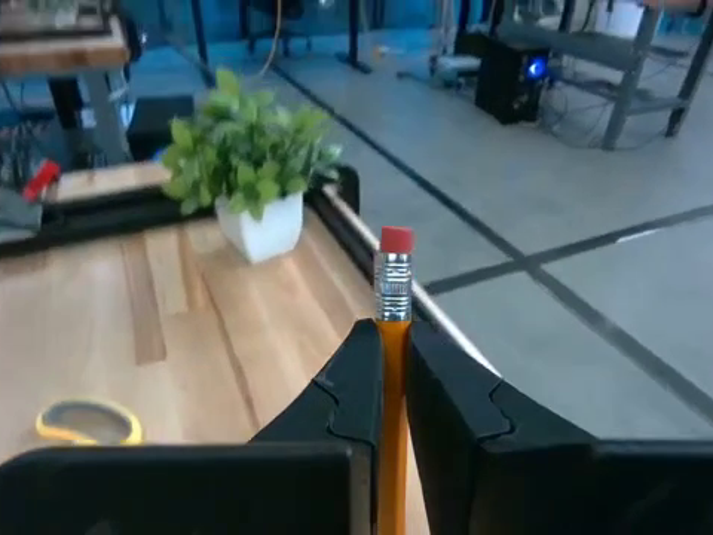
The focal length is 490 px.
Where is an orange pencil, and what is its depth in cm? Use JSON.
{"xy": [392, 262], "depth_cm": 9.9}
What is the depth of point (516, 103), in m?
3.162
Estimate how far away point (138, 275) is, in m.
0.459
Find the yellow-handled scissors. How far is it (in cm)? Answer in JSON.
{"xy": [85, 422], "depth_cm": 31.7}
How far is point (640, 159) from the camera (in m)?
2.784
